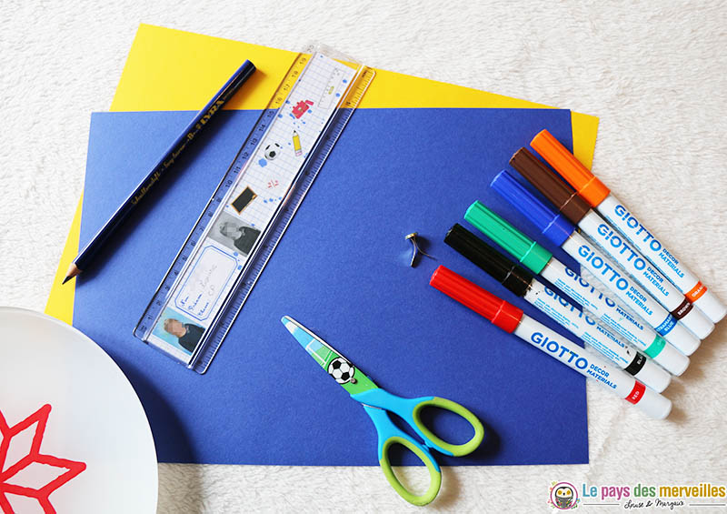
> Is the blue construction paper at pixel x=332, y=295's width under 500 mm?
Yep
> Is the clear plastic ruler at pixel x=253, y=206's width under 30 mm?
Nope
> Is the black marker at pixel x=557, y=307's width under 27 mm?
Yep
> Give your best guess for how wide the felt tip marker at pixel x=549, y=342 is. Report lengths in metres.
Approx. 0.013 m
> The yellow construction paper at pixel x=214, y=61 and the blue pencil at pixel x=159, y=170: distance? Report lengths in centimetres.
Approx. 7.7 cm
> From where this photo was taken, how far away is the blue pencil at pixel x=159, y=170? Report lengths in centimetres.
Approx. 45.3 cm
